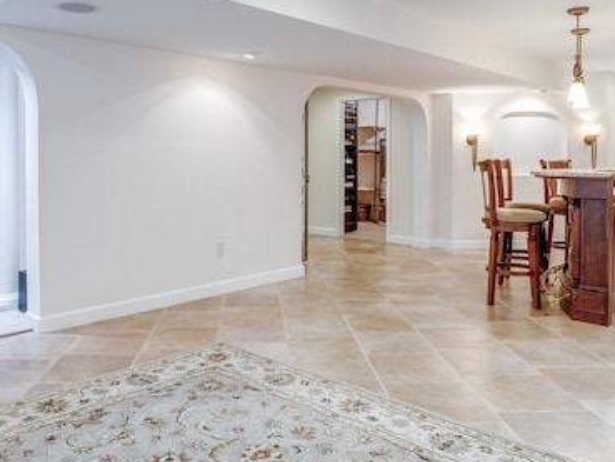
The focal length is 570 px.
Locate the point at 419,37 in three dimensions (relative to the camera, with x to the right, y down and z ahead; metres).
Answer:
(0.92, -1.61, 4.70)

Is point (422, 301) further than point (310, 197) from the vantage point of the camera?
No

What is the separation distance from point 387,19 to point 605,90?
5.07 meters

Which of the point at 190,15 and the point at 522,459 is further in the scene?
the point at 190,15

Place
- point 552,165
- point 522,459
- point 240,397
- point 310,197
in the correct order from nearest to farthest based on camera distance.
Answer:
point 522,459 < point 240,397 < point 552,165 < point 310,197

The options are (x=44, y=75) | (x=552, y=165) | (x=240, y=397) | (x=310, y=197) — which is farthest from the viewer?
(x=310, y=197)

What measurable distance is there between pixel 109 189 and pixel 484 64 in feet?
12.3

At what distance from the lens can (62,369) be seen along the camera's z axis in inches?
129

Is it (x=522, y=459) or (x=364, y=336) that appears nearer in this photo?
(x=522, y=459)

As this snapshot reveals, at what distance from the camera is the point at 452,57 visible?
16.8ft

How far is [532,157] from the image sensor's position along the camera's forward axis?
8126mm

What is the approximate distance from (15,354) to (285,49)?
2.91 m

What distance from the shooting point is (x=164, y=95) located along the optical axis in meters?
4.55

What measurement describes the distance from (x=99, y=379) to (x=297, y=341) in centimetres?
130

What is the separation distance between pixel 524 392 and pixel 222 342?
71.3 inches

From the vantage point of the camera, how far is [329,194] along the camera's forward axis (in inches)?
358

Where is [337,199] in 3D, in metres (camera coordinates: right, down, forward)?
(0.46, -0.51, 9.02)

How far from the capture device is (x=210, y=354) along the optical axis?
355 cm

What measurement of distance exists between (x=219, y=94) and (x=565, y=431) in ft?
12.0

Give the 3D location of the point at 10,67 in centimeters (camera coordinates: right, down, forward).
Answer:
(-217, -120, 398)

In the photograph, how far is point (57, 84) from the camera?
3.84m

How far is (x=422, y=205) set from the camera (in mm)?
8062

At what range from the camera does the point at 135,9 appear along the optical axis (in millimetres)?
3243
